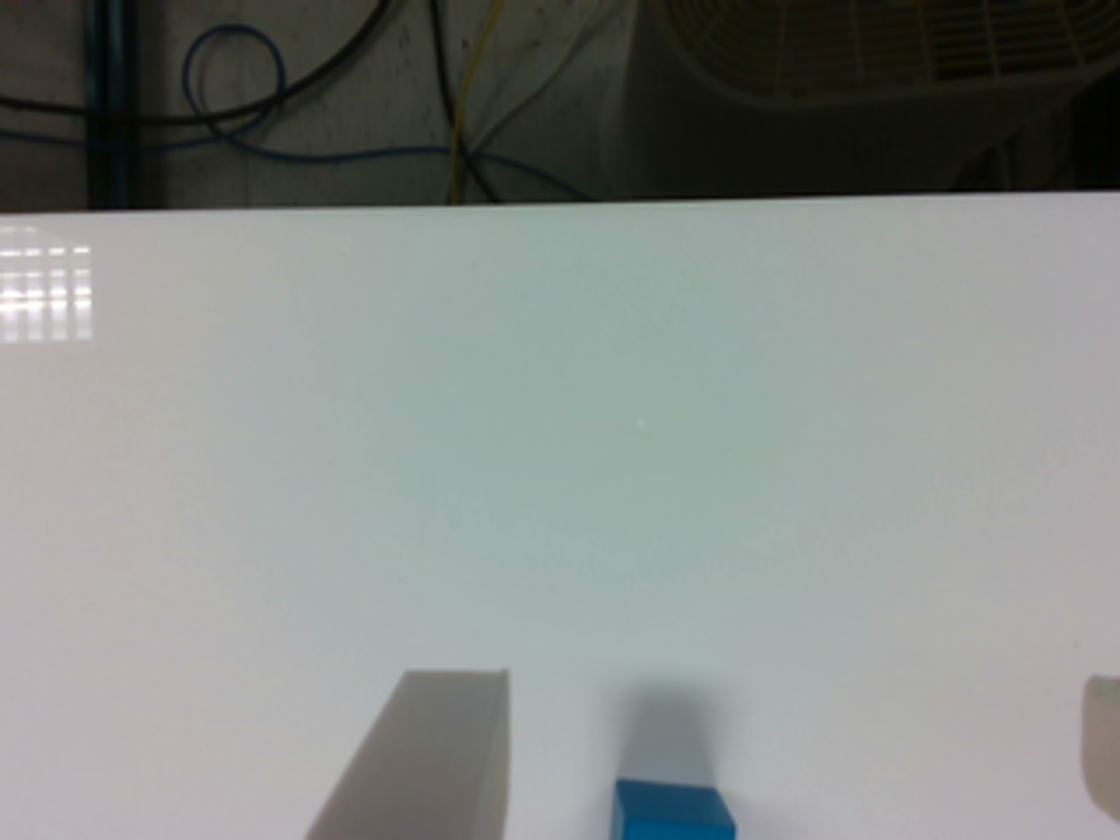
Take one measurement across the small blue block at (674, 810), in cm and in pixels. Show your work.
Physical size: about 3.0 cm
Opposite edges: (617, 810), (726, 810)
Size in pixels = 726 - 617 = 109 px
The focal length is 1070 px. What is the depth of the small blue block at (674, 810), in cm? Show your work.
Depth = focal length * physical size / size in pixels = 1070 * 3.0 / 109 = 29.4 cm
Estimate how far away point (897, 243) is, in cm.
30.4
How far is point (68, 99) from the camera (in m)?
1.245
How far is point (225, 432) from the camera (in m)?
0.303
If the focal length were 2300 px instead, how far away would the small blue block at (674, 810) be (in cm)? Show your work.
Depth = focal length * physical size / size in pixels = 2300 * 3.0 / 109 = 63.3 cm
